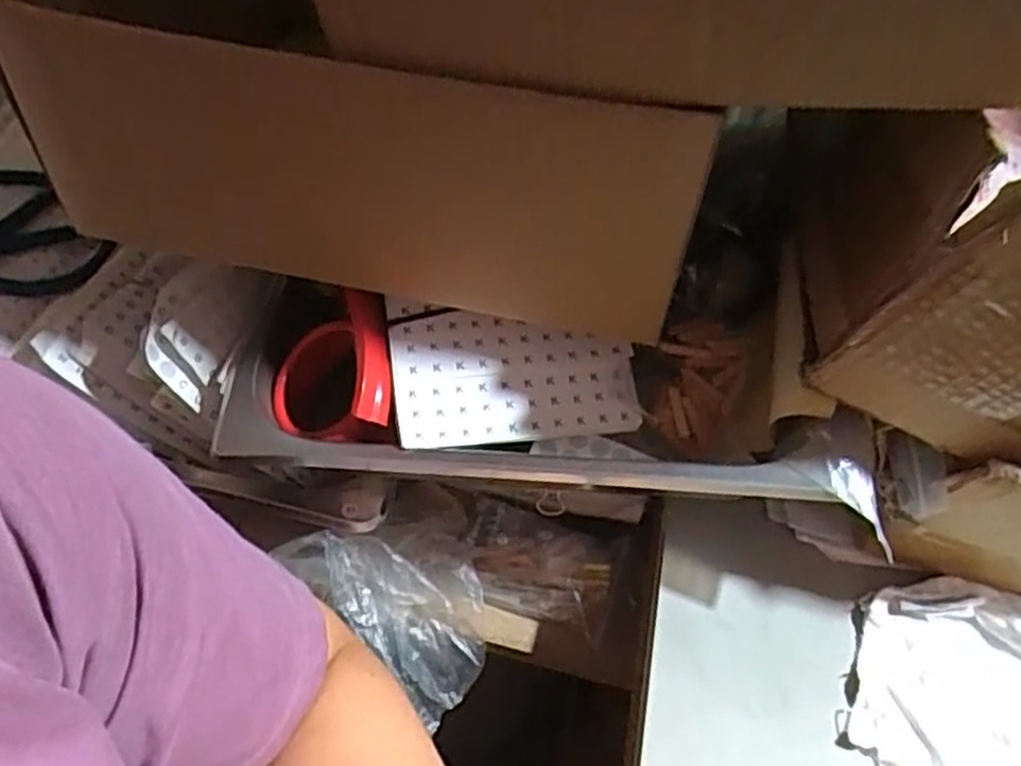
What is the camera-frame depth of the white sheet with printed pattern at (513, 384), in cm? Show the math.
Edge pixels: (392, 373), (631, 355)
Actual span across the line of sight ≈ 12.5 cm
Apparent span = √((631 − 392)² + (373 − 355)²) = 240 px
Focal length ≈ 780 px
Depth = focal length × actual span ÷ apparent span = 780 × 12.5 ÷ 240 = 40.6 cm
